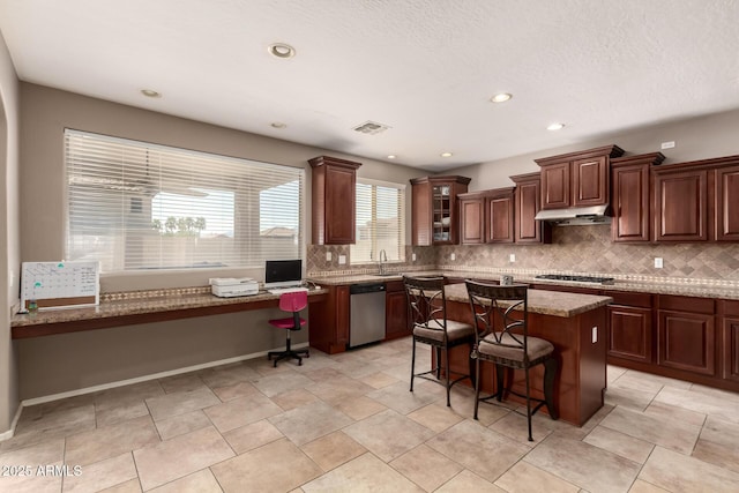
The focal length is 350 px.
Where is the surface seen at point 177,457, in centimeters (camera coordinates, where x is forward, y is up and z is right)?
(233, -139, -127)

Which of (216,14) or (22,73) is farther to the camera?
(22,73)

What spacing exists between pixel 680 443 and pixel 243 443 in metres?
3.05

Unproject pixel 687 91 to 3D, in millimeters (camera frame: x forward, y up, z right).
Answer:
(3234, 1413, 2906)

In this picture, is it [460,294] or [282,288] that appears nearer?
[460,294]

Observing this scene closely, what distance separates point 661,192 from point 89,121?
5939mm

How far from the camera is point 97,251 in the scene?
3.48 metres

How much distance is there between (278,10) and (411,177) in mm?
4465

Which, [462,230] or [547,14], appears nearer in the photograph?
[547,14]

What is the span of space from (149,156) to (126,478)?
3.01 meters

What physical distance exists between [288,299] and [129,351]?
1637mm

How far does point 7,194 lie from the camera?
2551 mm

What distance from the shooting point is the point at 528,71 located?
2.88 m

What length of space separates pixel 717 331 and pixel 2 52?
6.31 m

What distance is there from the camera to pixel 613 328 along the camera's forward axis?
4008 mm

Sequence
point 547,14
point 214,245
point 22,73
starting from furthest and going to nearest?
point 214,245, point 22,73, point 547,14

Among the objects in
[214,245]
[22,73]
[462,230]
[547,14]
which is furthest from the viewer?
[462,230]

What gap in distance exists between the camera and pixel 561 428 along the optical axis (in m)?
2.66

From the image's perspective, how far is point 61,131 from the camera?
129 inches

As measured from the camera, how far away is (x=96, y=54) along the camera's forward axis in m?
2.67

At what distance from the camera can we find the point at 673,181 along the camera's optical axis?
12.5 ft

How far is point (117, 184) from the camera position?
141 inches

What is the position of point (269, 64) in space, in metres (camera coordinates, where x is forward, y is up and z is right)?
(2.79, 1.44, -0.79)
